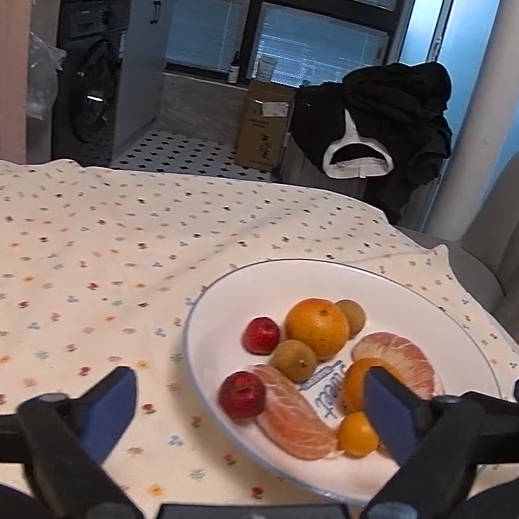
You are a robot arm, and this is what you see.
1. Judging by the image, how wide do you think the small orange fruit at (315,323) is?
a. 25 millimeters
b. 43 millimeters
b
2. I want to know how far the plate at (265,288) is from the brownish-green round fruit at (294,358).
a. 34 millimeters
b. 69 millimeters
b
